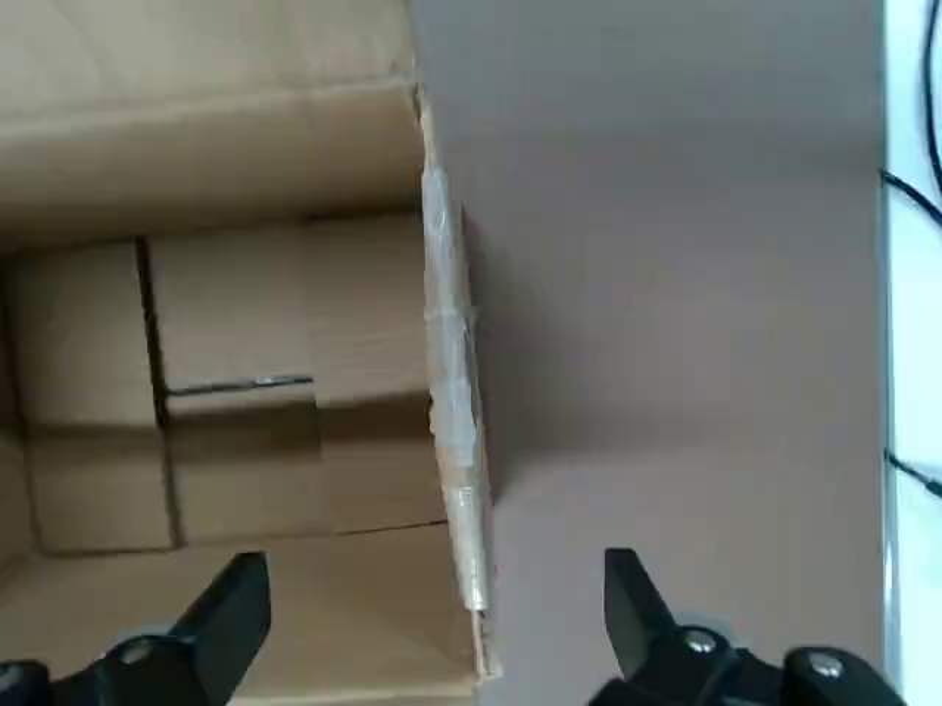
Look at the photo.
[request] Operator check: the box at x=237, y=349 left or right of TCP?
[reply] It's left for the box at x=237, y=349.
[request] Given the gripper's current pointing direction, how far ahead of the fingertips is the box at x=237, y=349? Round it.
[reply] 26 centimetres from the fingertips.
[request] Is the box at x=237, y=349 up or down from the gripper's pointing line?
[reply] You'd move up.
